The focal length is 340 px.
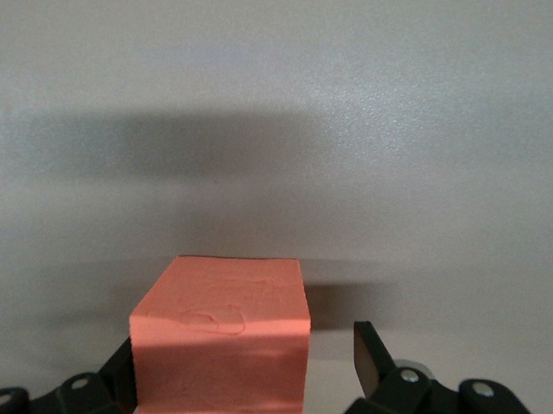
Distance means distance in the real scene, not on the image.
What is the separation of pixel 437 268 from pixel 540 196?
0.058 metres

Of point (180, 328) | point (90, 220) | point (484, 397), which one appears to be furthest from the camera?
point (90, 220)

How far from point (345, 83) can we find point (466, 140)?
0.202 ft

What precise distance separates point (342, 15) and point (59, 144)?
0.139 metres

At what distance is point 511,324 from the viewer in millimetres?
173

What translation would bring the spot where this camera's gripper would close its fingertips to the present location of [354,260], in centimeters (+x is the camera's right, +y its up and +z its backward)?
(4.8, 3.4, -0.1)

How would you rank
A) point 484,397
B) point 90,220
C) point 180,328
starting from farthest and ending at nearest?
point 90,220 → point 180,328 → point 484,397

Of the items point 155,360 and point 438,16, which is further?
point 438,16

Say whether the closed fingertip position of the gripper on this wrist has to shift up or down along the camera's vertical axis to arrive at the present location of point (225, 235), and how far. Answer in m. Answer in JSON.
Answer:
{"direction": "up", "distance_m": 0.047}

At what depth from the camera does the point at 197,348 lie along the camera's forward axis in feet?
0.378

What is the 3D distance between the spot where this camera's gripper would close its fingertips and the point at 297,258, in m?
0.040

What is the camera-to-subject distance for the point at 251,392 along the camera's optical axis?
12.1 centimetres

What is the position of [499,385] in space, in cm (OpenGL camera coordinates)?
(6.4, -5.1, -9.6)

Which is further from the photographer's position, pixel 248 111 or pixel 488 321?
pixel 488 321

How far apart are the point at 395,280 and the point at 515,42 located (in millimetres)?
119

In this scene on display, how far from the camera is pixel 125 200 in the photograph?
0.158m

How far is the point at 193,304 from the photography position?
0.124m

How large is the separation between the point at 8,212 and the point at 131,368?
4.05 inches

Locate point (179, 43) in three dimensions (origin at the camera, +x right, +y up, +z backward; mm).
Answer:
(-43, 71, -143)

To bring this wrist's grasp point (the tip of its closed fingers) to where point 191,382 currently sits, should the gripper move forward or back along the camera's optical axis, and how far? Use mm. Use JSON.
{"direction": "back", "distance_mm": 45}

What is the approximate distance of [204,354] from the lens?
116mm

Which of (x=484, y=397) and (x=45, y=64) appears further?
(x=45, y=64)

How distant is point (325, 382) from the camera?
0.180 meters

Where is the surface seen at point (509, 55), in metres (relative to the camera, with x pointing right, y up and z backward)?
(0.100, 0.066, -0.144)

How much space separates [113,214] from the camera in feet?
0.524

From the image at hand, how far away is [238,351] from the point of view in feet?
0.380

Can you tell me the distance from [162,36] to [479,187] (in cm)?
15.9
